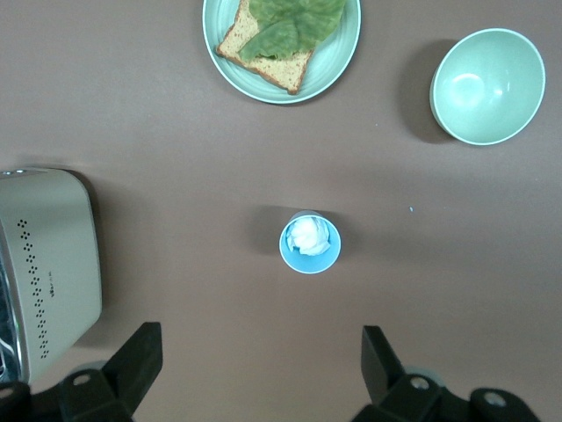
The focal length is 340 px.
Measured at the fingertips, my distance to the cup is 11.4in.
